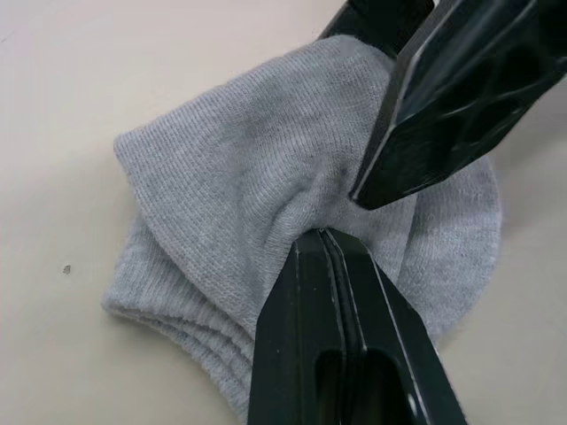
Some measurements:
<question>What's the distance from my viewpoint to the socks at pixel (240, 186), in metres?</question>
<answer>0.091 metres</answer>
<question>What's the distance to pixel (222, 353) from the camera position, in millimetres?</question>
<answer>82 millimetres</answer>
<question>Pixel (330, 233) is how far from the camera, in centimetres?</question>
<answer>8.3 centimetres</answer>
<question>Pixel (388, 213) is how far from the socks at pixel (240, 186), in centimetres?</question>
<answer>4.1 centimetres</answer>
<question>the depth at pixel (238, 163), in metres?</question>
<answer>0.092 metres</answer>
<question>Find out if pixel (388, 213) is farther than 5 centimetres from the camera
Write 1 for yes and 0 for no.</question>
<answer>1</answer>
